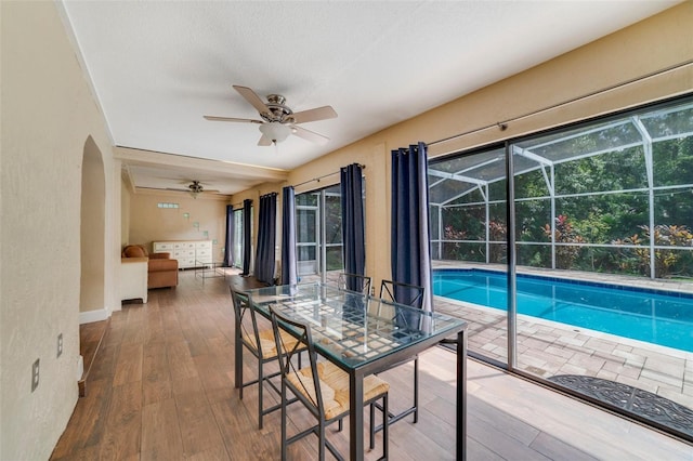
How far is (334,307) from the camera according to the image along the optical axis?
7.02ft

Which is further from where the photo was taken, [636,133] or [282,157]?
[282,157]

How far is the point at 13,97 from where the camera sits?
3.70 ft

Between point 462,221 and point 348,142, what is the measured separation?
2126mm

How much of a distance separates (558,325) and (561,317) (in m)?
0.65

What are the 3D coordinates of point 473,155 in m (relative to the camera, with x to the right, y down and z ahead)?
(1.33, -0.79, 2.80)

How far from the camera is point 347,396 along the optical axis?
1.42 m

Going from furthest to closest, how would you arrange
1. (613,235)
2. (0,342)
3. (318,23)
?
(613,235) → (318,23) → (0,342)

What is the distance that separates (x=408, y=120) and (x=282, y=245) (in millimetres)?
3785

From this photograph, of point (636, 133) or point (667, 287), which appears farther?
point (667, 287)

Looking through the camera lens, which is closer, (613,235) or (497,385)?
(497,385)

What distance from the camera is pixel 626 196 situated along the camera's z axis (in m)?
2.77

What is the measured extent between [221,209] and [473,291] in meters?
8.58

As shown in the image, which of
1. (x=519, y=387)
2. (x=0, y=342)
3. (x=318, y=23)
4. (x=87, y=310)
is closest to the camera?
(x=0, y=342)

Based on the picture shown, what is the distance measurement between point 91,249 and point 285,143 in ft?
9.82

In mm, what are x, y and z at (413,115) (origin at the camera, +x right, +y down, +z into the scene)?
(773, -1339, 3109)

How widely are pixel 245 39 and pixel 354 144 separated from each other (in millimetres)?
2315

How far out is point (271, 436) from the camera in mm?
1712

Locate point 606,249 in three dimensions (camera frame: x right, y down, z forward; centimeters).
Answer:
(296, 22, 304)

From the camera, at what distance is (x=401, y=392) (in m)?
2.17

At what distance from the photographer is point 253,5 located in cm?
157

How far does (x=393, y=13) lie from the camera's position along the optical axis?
5.41ft

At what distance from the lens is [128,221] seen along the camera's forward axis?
23.8ft
